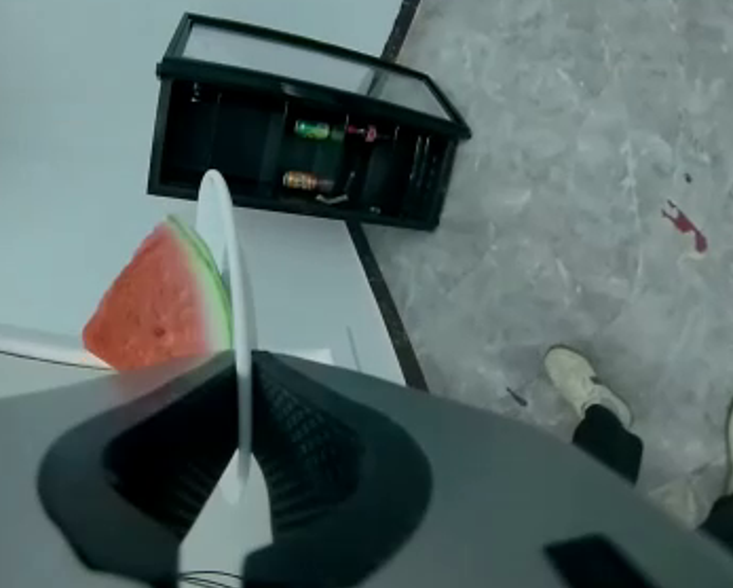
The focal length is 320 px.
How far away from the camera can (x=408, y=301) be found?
4.593 feet

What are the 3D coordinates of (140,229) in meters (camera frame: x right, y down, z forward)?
(-0.872, -0.216, 1.022)

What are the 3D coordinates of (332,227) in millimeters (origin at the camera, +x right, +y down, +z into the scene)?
(-159, -324, 1573)

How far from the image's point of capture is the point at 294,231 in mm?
1430

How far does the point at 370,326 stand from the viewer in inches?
53.12

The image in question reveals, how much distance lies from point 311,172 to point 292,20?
2.428 feet

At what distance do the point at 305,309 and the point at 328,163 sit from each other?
56.1 cm

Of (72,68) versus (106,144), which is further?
(106,144)

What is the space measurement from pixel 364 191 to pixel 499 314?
0.610 meters

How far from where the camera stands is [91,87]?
87.7 cm

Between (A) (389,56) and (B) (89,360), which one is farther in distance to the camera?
(A) (389,56)

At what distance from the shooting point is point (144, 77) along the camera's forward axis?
0.964 meters

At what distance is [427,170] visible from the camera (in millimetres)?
1157

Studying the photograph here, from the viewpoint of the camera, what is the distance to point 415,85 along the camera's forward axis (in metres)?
1.142

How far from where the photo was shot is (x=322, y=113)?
3.229 ft

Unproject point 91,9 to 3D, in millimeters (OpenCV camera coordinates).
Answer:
(-1054, -1128, 619)

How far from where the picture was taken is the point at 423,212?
1.214m

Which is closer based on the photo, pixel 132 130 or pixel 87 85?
pixel 87 85

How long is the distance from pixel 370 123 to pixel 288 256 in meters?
0.645

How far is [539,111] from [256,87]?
0.846 metres

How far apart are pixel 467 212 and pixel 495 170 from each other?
0.570 ft
